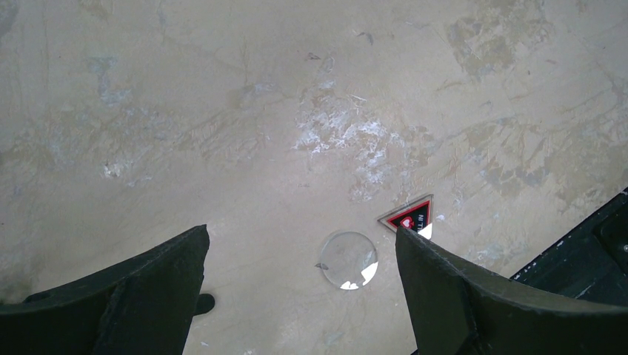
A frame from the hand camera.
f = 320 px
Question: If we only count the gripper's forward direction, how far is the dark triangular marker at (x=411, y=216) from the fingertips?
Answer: Looks like 12.9cm.

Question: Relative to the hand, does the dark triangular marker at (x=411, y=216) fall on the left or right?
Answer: Pretty sure it's right.

